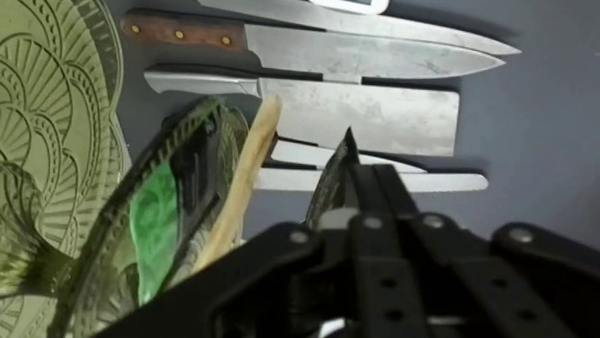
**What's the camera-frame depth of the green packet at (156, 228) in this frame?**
0.187 m.

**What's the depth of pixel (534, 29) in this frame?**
0.383 m.

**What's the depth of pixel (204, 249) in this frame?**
0.228 m.

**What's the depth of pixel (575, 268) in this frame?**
0.112 m.

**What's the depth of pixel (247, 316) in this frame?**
0.109 m.

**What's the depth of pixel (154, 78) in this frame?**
0.502 m.

